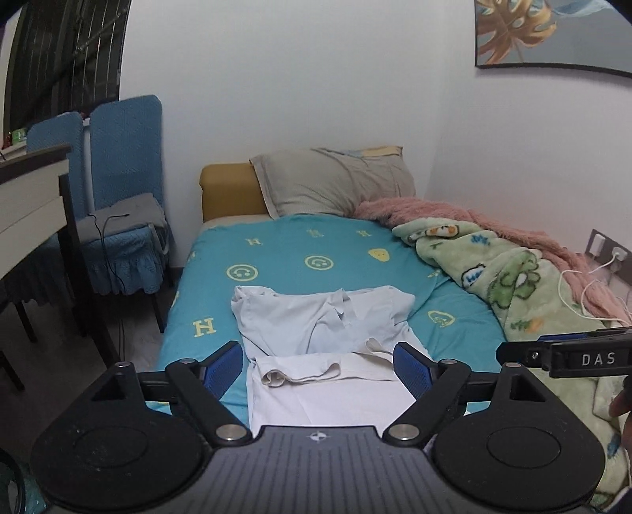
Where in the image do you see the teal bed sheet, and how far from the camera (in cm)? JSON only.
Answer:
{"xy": [300, 257], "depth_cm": 78.3}

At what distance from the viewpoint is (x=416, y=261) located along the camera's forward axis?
84.8 centimetres

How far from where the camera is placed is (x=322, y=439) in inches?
2.28

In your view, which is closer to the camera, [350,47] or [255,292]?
[255,292]

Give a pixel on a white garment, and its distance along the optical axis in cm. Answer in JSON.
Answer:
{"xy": [324, 348], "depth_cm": 44.5}

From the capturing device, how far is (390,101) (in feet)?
3.902

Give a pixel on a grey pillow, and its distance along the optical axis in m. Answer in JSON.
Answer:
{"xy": [336, 182], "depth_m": 1.093}

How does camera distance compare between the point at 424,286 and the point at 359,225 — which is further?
the point at 359,225

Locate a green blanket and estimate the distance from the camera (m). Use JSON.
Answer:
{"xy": [514, 293], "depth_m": 0.570}

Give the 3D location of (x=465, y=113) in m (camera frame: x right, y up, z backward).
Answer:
(0.667, 0.740, -1.070)

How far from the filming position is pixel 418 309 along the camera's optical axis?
2.045ft

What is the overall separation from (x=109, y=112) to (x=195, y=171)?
1.693 ft

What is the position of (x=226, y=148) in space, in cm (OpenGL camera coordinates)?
(-39.6, 54.5, -113.1)

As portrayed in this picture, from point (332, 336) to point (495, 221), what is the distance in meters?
0.707

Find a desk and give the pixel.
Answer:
[32,206]

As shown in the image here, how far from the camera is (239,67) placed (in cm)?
97.6

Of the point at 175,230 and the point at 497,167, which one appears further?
the point at 175,230

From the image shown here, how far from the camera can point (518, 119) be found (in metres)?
0.799

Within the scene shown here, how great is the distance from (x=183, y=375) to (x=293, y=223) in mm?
910

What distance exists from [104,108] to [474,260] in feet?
4.961

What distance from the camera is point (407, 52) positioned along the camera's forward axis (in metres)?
1.073

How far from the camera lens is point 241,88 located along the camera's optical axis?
3.370 feet
